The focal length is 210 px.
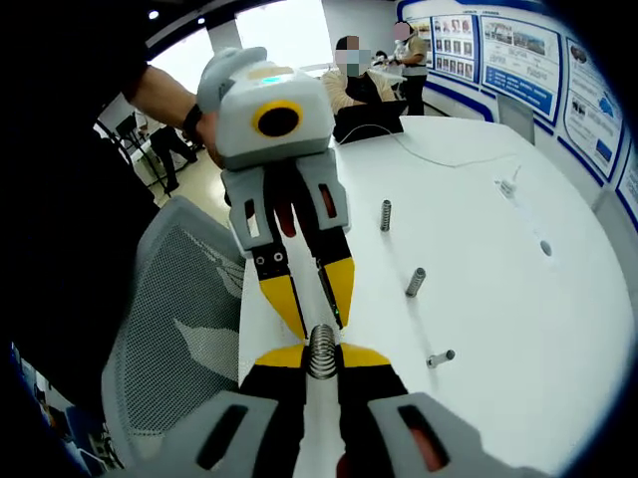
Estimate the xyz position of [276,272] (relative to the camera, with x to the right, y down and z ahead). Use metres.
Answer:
(-0.030, 0.016, 0.131)

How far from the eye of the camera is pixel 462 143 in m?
0.501

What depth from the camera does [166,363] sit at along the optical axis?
0.196 m

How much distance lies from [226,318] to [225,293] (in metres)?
0.045

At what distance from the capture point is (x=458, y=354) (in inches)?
7.87

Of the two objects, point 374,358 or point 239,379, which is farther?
point 239,379

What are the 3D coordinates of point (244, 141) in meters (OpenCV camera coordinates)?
(-0.046, -0.062, 0.106)

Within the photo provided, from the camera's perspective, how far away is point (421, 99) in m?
1.891

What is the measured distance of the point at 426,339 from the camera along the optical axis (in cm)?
22.3

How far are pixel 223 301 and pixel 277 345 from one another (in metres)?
0.147

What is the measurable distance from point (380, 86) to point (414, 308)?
113.6 centimetres

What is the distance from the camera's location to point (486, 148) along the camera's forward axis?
18.80 inches

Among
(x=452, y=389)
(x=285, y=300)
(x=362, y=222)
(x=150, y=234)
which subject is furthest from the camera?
(x=362, y=222)

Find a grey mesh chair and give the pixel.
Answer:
(179, 349)

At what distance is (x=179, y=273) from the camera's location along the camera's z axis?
26.3 cm

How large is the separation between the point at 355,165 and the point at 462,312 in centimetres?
38.7

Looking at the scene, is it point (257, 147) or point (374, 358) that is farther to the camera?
point (257, 147)

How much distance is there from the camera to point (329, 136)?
0.126m
